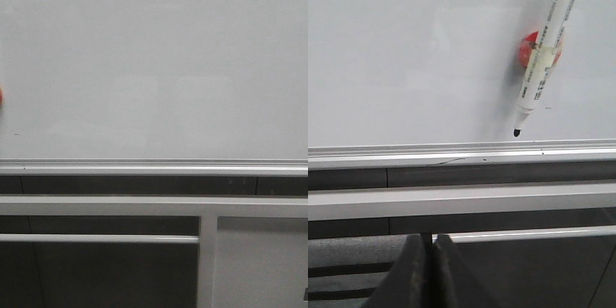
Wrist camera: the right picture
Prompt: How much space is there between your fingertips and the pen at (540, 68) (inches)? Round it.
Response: approx. 7 in

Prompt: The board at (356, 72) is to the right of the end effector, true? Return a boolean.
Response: false

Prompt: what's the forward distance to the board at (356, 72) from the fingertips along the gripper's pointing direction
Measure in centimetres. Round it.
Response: approx. 16 cm

